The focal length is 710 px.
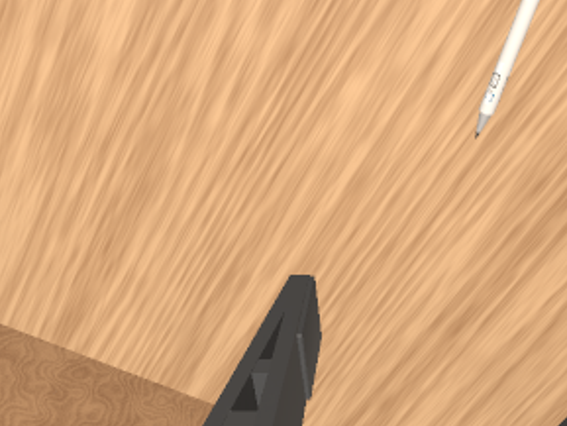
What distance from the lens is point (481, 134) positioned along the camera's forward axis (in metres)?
0.356

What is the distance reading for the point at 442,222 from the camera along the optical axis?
39.2cm

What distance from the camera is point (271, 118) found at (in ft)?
1.212

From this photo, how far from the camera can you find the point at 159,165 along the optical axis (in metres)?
0.397

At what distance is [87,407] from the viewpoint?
2.227ft

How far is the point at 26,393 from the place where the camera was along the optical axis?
0.666 meters

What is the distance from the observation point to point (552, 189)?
0.368 metres
